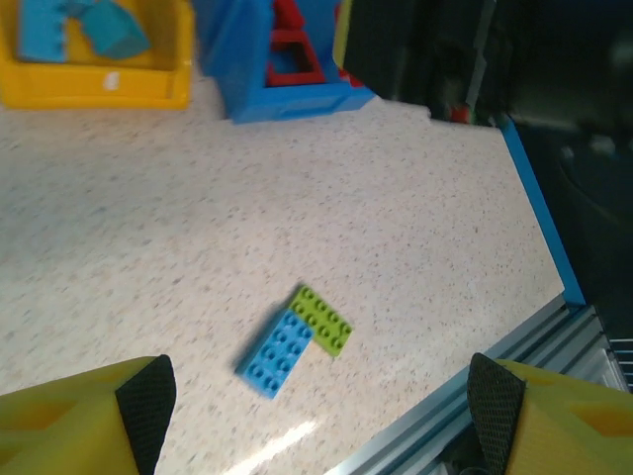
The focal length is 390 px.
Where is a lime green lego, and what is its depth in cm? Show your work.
Position in the image: (332, 331)
Edge pixels: (294, 297), (344, 344)
Span in pixels = √((344 − 294)² + (344 − 297)²) = 69 px
True span ≈ 6.3 cm
Depth = focal length × true span / span in pixels = 390 × 6.3 / 69 = 35.6 cm
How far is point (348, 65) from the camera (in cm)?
18.0
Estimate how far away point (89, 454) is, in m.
0.063
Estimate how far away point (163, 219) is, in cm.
30.0
